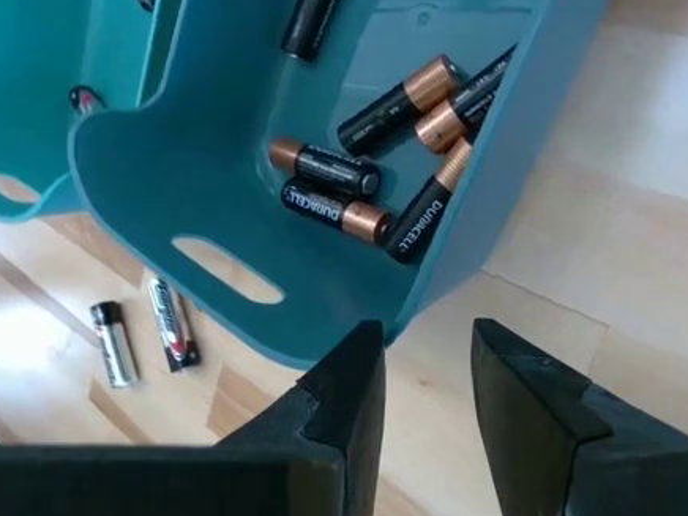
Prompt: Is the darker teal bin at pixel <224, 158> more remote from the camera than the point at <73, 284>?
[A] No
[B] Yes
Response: [A]

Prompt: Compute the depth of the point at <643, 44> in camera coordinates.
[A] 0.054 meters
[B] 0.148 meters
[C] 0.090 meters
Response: [B]

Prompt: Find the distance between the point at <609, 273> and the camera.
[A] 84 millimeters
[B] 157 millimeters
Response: [B]

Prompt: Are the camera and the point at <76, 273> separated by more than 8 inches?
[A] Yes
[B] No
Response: [A]

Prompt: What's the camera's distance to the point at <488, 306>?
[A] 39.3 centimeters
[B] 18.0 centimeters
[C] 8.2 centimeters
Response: [B]

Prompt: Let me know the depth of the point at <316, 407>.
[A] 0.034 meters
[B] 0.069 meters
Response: [B]

